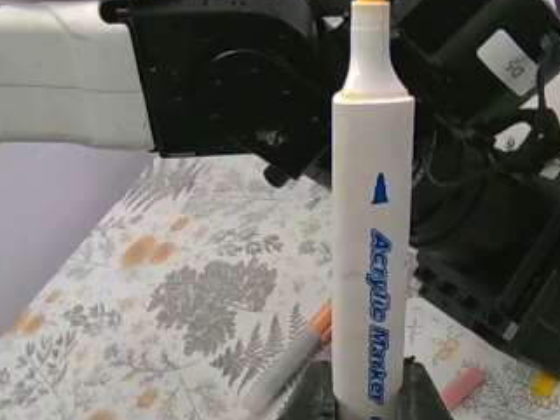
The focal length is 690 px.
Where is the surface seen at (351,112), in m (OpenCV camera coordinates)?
(0.011, -0.014, 0.102)

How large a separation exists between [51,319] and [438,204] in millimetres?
572

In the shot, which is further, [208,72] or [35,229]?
[35,229]

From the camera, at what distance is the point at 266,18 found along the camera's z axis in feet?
0.793

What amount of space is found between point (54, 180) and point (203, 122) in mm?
643

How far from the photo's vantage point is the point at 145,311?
676 millimetres

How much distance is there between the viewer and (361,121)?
102mm

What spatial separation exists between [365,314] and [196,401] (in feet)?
1.525

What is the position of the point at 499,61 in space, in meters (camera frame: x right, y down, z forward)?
(0.083, -0.056, 0.258)

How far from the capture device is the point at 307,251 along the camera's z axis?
0.600m

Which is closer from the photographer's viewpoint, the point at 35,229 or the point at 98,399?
the point at 98,399

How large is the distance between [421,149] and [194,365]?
355 millimetres

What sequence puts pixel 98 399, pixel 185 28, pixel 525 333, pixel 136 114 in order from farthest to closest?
1. pixel 98 399
2. pixel 525 333
3. pixel 136 114
4. pixel 185 28

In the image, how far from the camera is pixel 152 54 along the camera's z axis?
24.8cm

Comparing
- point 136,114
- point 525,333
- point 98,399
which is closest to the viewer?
point 136,114

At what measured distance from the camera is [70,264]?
32.44 inches

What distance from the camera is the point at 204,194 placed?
0.766 m

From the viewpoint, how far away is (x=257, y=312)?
0.582 m

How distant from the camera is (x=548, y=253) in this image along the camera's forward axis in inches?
12.67

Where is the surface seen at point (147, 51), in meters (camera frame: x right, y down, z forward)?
(-0.044, -0.053, 0.248)

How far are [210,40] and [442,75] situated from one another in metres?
0.087

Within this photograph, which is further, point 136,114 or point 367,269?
point 136,114

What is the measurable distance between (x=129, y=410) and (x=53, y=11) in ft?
1.357
